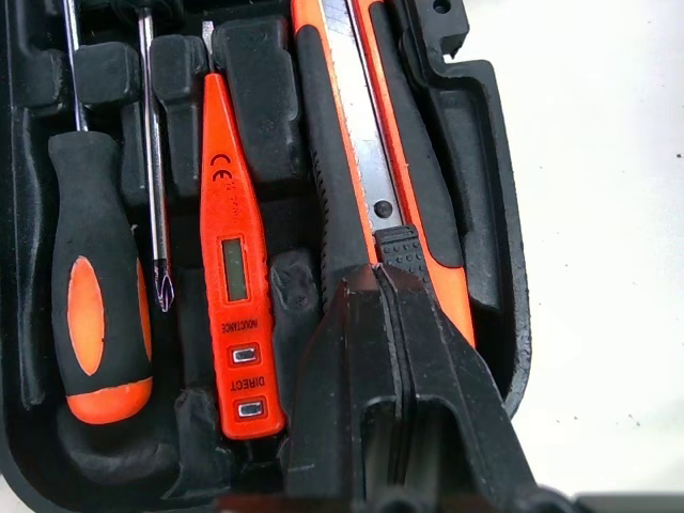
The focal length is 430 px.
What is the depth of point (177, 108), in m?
0.115
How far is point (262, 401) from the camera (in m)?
0.104
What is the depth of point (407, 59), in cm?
11.7
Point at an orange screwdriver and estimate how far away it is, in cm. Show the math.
Location: (231, 229)
Edge pixels: (208, 21), (254, 437)
Size in pixels = sqrt((254 - 208)^2 + (437 - 21)^2) = 419 px
True size: about 11.8 cm
Distance from the camera = focal length * true size / size in pixels = 430 * 11.8 / 419 = 12.1 cm
